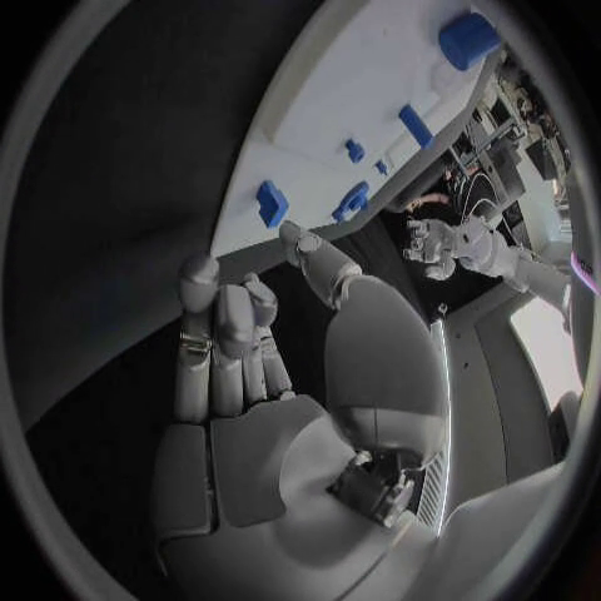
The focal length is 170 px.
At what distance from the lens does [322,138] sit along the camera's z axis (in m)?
0.094

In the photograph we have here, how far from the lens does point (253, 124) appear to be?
0.076 meters

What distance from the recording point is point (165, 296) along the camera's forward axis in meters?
0.152

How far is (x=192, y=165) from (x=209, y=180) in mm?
18

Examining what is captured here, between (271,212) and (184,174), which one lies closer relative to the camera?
(184,174)

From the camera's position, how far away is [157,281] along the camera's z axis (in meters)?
0.124

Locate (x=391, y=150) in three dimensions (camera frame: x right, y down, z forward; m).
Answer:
(0.140, -0.175, 0.188)

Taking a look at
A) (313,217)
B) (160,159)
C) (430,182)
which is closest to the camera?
(160,159)

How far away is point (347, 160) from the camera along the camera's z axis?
14.3cm

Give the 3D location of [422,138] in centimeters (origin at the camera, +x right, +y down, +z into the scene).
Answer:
(11.5, -11.8, 10.0)

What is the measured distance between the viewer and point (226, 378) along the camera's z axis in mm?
81

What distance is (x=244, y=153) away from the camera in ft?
0.286

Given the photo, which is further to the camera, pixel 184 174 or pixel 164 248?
pixel 164 248

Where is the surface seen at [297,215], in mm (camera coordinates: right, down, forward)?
(2, -89, 213)

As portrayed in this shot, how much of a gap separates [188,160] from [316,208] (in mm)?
187

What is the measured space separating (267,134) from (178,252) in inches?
4.08

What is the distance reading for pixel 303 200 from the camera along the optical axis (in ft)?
0.620

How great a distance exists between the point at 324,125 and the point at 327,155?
32mm

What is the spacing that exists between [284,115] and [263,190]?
57 mm

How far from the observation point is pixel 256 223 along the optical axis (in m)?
0.166

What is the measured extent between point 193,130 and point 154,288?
124 mm

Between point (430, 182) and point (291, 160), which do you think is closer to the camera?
point (291, 160)

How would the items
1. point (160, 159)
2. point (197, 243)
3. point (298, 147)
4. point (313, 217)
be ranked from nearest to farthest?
point (160, 159) → point (298, 147) → point (197, 243) → point (313, 217)
